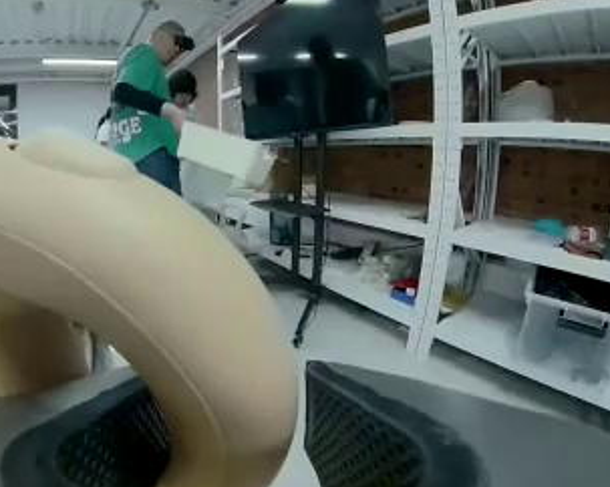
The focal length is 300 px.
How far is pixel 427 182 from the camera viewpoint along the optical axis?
1.92 m

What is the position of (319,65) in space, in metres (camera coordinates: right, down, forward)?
(0.089, -0.803, 1.256)

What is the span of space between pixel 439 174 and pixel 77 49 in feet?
17.49

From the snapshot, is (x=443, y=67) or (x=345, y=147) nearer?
(x=443, y=67)

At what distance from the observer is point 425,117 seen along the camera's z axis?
5.977 ft

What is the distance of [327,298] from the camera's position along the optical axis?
196.7cm

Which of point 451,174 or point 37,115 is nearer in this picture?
point 451,174

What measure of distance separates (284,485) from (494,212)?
1624 mm

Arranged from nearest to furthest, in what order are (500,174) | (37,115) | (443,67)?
(443,67) → (500,174) → (37,115)

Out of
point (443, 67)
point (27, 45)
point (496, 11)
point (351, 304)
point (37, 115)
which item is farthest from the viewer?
point (37, 115)

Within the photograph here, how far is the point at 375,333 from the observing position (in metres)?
1.62

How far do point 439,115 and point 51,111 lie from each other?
5.44 m

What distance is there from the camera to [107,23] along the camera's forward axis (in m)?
2.95

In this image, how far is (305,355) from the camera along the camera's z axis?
141.6 cm

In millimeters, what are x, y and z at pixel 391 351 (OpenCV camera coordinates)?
(427, 521, 1467)

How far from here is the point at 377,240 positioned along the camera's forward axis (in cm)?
225.9

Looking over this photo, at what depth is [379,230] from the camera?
7.345 ft

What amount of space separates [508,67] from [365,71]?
0.94m

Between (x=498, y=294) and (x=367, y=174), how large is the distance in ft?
3.89

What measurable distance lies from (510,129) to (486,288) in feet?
3.31

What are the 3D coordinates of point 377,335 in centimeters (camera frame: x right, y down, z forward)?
(38.6, 48.0, 160.2)

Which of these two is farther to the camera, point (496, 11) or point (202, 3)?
point (202, 3)

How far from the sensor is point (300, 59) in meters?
1.35
